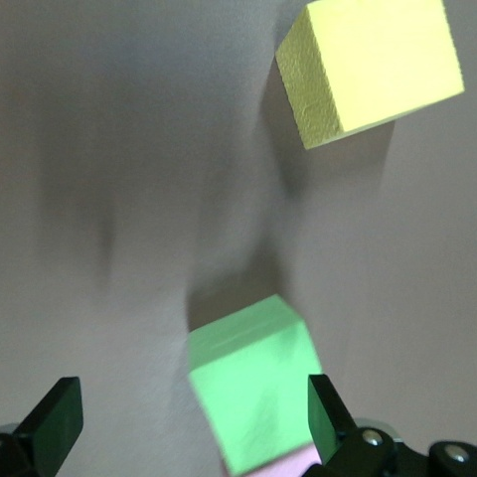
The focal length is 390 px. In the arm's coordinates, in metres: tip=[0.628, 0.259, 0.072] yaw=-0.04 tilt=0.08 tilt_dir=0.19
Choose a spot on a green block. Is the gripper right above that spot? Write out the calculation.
Green block: at (252, 358)
Where the gripper would land: (194, 354)
Error right in the picture: about 0.028 m
Error up in the picture: about 0.001 m
Picture right, in the arm's axes = (cos(yaw), sin(yaw)) = (cos(-0.04), sin(-0.04)) = (0.999, -0.040)
Picture up, in the arm's axes = (-sin(yaw), cos(yaw)) = (0.040, 0.999)
Move = error right * picture right + error up * picture up = 0.028 * (0.999, -0.040) + 0.001 * (0.040, 0.999) = (0.028, 0.000) m
New position = tip + move = (0.628, 0.259) + (0.028, 0.000) = (0.656, 0.259) m
Distance to move = sqrt(0.028^2 + 0.000^2) = 0.028 m
Lined up (within 0.02 m)? 0.028 >= 0.02, so no
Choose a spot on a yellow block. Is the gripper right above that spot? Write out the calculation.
Yellow block: at (363, 64)
Where the gripper would land: (194, 354)
Error right in the picture: about 0.080 m
Error up in the picture: about 0.138 m
Picture right, in the arm's axes = (cos(yaw), sin(yaw)) = (cos(-0.04), sin(-0.04)) = (0.999, -0.040)
Picture up, in the arm's axes = (-sin(yaw), cos(yaw)) = (0.040, 0.999)
Move = error right * picture right + error up * picture up = 0.080 * (0.999, -0.040) + 0.138 * (0.040, 0.999) = (0.085, 0.135) m
New position = tip + move = (0.628, 0.259) + (0.085, 0.135) = (0.713, 0.394) m
Distance to move = sqrt(0.085^2 + 0.135^2) = 0.160 m
Lined up (within 0.02 m)? 0.160 >= 0.02, so no
